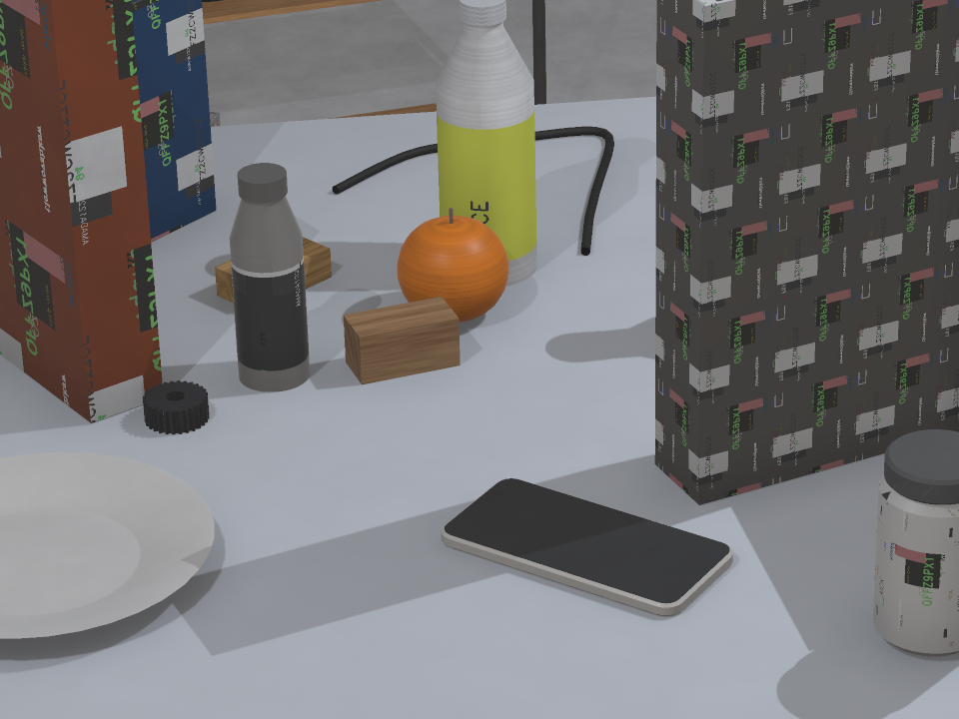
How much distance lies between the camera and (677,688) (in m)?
1.678

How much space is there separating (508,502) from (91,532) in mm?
241

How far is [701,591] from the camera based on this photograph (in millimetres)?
1757

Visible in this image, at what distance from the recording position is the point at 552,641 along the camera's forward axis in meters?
1.720

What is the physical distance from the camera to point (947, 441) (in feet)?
5.510

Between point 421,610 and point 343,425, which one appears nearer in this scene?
point 421,610

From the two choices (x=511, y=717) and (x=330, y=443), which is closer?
(x=511, y=717)

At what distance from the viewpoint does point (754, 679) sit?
1684 mm

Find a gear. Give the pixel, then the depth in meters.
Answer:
(176, 407), 1.926 meters

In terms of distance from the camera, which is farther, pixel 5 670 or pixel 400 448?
pixel 400 448

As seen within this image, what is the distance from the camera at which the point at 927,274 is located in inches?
72.57

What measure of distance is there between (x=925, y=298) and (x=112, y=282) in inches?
19.14

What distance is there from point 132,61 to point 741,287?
384 millimetres

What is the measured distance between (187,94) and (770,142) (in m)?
0.537

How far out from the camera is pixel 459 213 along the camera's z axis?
2.072 m

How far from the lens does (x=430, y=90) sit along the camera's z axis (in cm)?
388.9

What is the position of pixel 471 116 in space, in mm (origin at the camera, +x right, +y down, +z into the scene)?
(-5, -156, 2034)

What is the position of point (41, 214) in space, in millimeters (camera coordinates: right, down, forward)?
(-264, -88, 1909)
